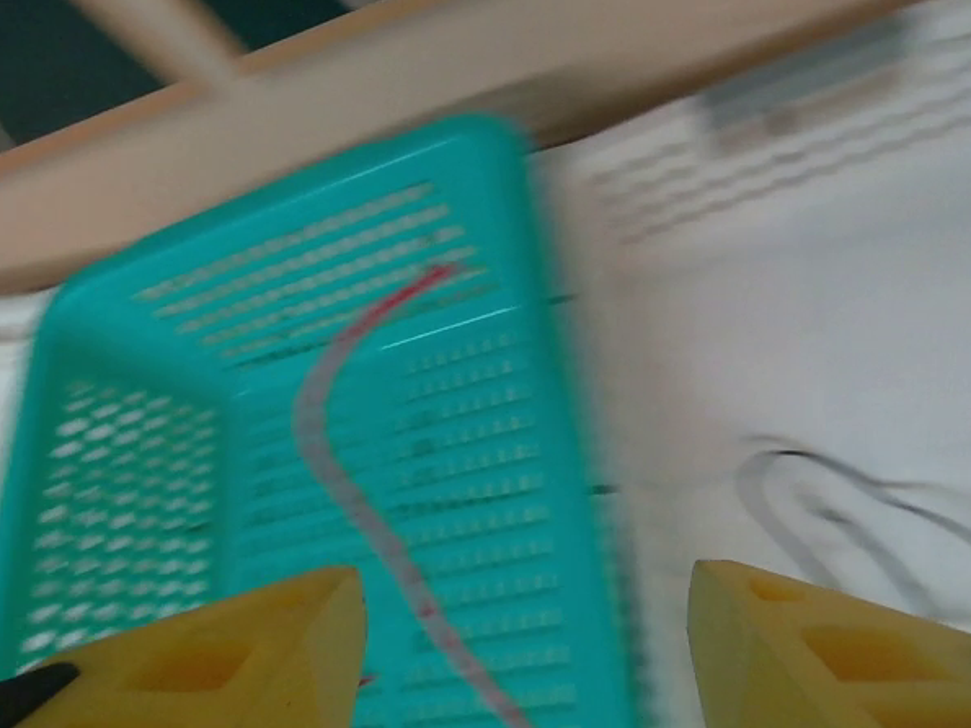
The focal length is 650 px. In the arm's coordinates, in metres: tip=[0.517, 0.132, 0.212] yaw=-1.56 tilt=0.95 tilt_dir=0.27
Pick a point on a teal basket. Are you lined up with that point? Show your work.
Teal basket: at (162, 495)
Where the gripper would land if it went straight down: (691, 634)
Gap right in the picture ≈ -0.251 m
Gap up in the picture ≈ 0.072 m
Picture right, in the arm's axes = (cos(yaw), sin(yaw)) = (cos(-1.56), sin(-1.56)) = (0.011, -1.000)
Picture up, in the arm's axes = (-sin(yaw), cos(yaw)) = (1.000, 0.011)
Move = gap right × picture right + gap up × picture up = -0.251 × (0.011, -1.000) + 0.072 × (1.000, 0.011) = (0.069, 0.252) m
Goal = tip + move = (0.517, 0.132) + (0.069, 0.252) = (0.586, 0.384) m
Distance to move = √(0.069² + 0.252²) = 0.261 m
Lined up (within 0.02 m)? 0.261 ≥ 0.02, so no
